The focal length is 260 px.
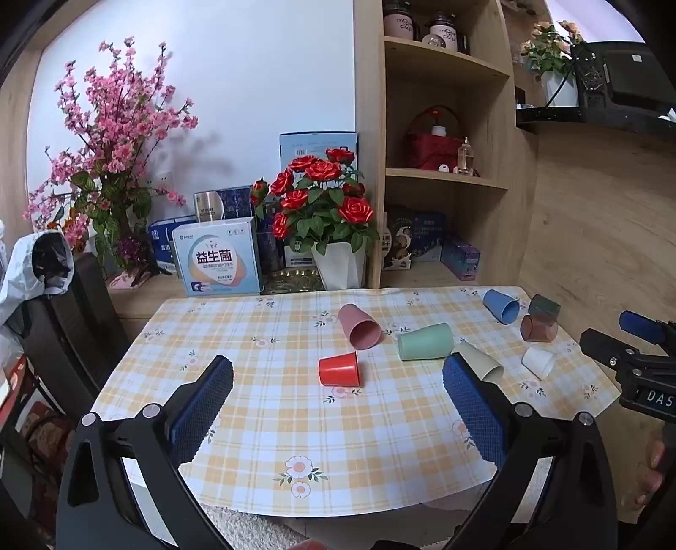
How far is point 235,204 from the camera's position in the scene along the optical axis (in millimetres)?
795

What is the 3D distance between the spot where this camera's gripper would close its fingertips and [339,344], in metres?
0.444

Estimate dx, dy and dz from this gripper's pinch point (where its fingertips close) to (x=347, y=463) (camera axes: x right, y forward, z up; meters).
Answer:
(0.016, 0.181, -0.229)

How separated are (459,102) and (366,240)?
749mm

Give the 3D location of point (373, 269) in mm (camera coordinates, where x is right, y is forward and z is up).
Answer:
(106, 733, 33)

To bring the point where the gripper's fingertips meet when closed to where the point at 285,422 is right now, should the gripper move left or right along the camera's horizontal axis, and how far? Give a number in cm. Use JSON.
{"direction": "left", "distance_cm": 8.3}

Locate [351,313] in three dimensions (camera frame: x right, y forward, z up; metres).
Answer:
(0.034, 0.565, -0.071)

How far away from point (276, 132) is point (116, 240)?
0.808 meters

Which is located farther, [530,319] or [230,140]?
[230,140]

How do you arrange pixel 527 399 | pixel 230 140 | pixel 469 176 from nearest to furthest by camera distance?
pixel 527 399 → pixel 469 176 → pixel 230 140

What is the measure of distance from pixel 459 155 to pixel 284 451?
870 millimetres

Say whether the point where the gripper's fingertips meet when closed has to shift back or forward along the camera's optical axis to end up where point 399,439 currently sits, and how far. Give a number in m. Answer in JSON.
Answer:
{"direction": "forward", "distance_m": 0.212}

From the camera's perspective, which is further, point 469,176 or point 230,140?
point 230,140

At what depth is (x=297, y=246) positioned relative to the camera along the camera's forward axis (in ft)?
2.233

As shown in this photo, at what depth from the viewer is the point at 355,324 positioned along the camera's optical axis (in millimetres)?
517

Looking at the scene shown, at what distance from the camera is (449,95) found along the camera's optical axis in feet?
2.542

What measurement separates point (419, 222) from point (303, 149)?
512 millimetres

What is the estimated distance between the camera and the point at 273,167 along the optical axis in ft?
2.992

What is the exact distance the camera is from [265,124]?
2.731ft

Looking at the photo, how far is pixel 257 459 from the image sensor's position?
30.9cm

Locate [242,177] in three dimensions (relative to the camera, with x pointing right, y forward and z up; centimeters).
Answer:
(-36.8, 92.0, 40.6)

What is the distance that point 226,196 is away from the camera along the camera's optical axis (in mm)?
781

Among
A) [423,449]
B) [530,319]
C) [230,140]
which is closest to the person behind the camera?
[423,449]

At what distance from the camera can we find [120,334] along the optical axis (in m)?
0.677

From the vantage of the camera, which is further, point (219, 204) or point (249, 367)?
point (219, 204)

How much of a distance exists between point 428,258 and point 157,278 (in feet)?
3.793

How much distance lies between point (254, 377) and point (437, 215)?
86.9cm
